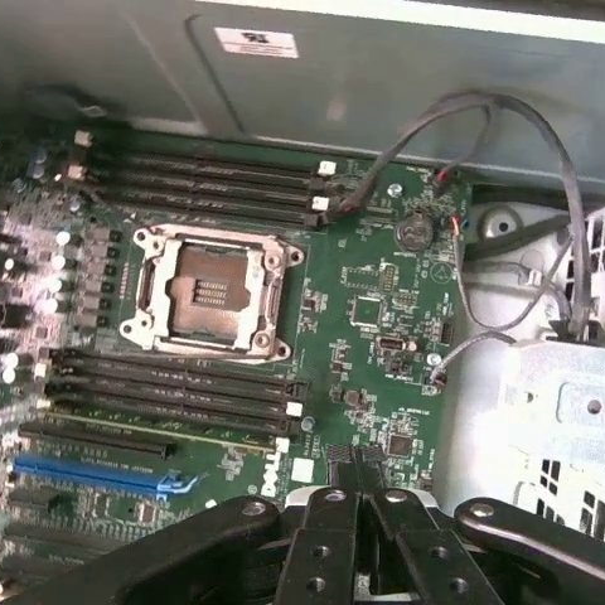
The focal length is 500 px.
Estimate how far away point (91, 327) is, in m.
0.297
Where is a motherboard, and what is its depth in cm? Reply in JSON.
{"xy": [182, 339], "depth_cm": 28.9}
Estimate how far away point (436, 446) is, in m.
0.293
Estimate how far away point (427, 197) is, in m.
0.291
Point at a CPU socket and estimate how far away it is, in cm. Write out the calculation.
Pixel: (209, 282)
Opposite edges: (139, 284), (279, 302)
Size in pixels = √((279 - 139)² + (302 - 284)²) = 141 px
Physical size ≈ 8.5 cm
Distance = focal length · physical size / size in pixels = 500 · 8.5 / 141 = 30.1 cm
